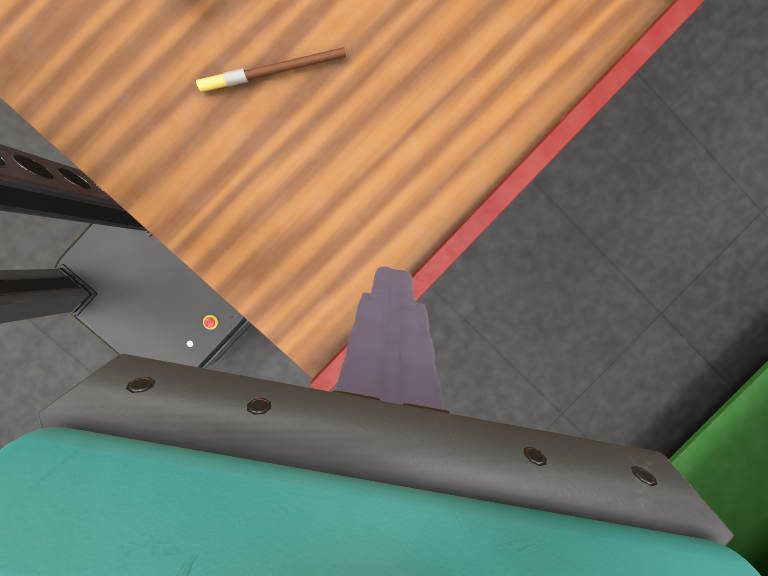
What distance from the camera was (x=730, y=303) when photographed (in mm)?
1456

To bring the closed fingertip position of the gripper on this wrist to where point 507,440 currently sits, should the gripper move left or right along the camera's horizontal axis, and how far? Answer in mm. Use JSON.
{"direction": "right", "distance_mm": 23}

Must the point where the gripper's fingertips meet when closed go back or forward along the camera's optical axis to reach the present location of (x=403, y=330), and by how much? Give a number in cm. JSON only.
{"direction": "back", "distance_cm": 7.6}

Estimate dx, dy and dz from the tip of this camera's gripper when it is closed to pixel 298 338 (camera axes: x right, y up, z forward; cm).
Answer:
(-14.0, -8.1, 33.0)

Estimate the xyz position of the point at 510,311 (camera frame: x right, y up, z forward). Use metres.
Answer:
(0.531, -0.099, 1.419)

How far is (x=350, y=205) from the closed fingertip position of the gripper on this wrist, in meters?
0.347

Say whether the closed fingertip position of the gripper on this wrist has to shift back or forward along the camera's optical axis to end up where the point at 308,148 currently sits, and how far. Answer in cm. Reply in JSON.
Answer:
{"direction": "forward", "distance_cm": 30.9}

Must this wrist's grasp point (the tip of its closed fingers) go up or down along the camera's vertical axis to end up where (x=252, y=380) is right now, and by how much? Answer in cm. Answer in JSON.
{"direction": "down", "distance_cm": 2.2}

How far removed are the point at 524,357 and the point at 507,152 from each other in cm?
111.5

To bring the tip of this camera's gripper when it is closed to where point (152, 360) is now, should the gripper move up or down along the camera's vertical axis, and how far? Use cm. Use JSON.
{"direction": "down", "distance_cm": 1.7}

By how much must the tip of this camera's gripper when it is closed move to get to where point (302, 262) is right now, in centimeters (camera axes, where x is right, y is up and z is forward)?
(-13.2, 3.9, 32.1)

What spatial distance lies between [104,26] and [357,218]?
1.503ft

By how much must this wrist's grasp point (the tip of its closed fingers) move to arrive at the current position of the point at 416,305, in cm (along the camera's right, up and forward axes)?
(1.1, -0.9, -5.0)

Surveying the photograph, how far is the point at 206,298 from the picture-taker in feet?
3.603

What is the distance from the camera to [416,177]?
0.527m

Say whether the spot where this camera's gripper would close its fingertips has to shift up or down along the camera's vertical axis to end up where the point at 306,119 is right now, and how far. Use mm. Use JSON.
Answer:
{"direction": "up", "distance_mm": 255}

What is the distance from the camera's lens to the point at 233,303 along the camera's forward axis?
0.530 m

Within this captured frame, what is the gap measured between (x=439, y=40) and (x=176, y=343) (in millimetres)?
1115

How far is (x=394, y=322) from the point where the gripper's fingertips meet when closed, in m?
0.071

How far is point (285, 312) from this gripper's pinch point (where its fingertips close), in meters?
0.365
